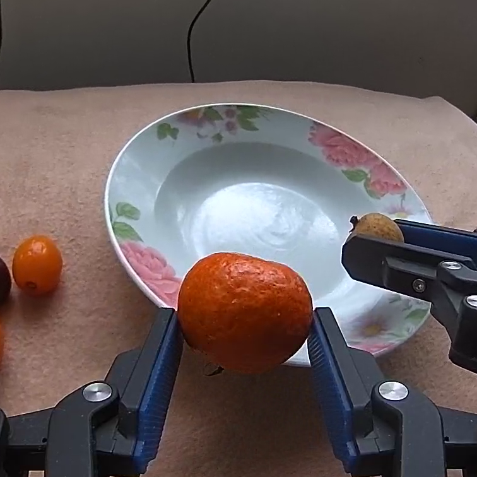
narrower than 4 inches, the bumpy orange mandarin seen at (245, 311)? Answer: Yes
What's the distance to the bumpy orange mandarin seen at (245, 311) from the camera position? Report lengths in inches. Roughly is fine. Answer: 4 inches
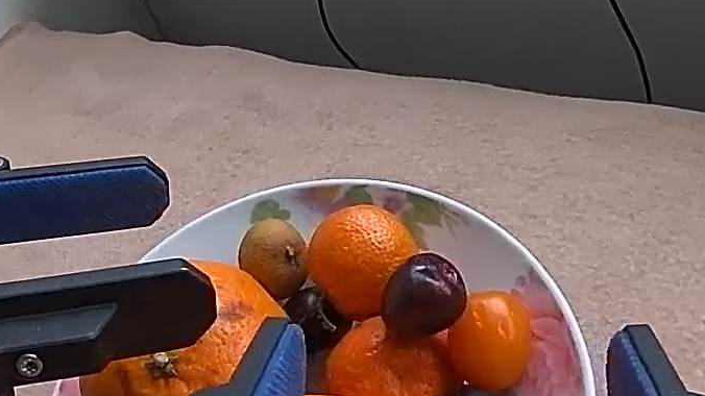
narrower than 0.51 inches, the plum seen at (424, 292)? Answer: No
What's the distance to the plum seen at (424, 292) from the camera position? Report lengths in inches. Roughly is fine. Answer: 6 inches
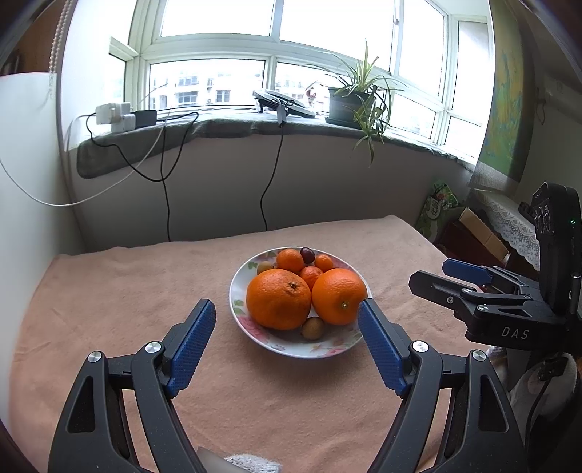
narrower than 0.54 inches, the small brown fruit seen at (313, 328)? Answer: No
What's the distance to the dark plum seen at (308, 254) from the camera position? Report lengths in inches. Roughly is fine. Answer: 12 inches
